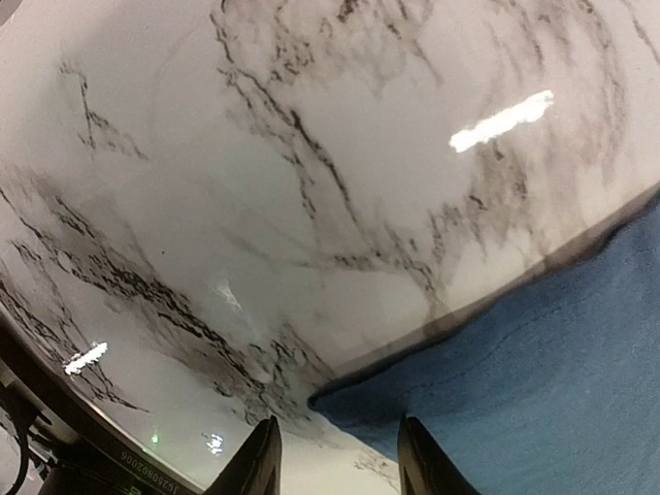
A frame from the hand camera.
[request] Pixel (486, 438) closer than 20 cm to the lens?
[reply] Yep
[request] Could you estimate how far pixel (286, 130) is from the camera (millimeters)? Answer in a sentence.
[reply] Pixel (286, 130) sits 65 mm from the camera.
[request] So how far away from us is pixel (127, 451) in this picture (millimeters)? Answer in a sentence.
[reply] Pixel (127, 451) appears at a camera distance of 117 mm.
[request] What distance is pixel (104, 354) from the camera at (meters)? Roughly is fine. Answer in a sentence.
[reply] The camera is separated from pixel (104, 354) by 0.09 m.
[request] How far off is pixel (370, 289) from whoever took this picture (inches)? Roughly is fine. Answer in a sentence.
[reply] From the viewpoint of this photo, pixel (370, 289) is 3 in away.
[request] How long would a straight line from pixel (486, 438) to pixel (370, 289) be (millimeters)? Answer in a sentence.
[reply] The 3D distance between pixel (486, 438) and pixel (370, 289) comes to 79 mm.
